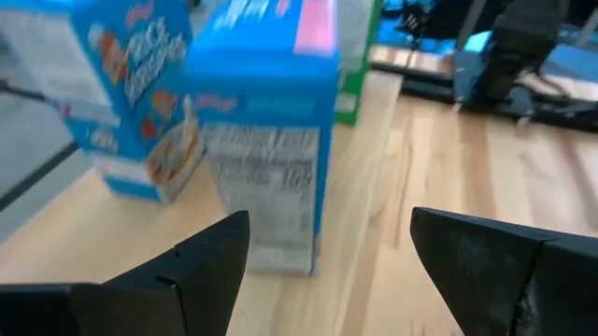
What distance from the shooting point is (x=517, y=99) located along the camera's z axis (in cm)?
50.6

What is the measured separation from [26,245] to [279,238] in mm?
149

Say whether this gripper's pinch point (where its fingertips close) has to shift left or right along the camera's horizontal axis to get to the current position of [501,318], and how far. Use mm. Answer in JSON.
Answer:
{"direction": "right", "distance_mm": 33}

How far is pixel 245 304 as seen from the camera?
152 millimetres

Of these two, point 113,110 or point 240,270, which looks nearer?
point 240,270

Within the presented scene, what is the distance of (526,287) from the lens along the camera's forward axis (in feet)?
0.19

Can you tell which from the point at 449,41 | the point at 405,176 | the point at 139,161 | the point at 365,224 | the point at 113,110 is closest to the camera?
the point at 113,110

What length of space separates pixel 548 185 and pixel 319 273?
0.42 m

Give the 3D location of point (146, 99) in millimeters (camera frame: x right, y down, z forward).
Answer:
(-79, -36, 152)

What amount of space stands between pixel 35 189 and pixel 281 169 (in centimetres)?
185.5

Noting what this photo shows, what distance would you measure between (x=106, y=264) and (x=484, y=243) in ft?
0.59

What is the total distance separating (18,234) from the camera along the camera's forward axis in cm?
17.3

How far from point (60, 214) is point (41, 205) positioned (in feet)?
5.26

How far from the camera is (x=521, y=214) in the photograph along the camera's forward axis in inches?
14.93

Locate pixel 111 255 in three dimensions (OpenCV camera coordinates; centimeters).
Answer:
(-10.7, 4.7, 16.8)

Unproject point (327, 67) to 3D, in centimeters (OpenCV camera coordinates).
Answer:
(0.7, -2.8, 8.1)

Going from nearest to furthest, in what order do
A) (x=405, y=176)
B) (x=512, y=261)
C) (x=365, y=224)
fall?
(x=512, y=261)
(x=365, y=224)
(x=405, y=176)

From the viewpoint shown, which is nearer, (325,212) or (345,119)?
(325,212)

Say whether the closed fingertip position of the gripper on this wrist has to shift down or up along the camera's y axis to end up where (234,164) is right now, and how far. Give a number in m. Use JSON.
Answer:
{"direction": "up", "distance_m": 0.021}

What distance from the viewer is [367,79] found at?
11.95 inches

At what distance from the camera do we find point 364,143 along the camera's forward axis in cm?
24.1

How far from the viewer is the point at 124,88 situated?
0.14 m

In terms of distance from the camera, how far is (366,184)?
0.21 meters

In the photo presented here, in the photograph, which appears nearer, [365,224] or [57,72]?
[57,72]

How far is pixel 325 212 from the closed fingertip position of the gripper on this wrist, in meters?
0.08

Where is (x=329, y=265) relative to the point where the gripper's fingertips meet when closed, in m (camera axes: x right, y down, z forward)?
(0.005, 0.034, 0.059)

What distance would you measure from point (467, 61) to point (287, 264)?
60.8 cm
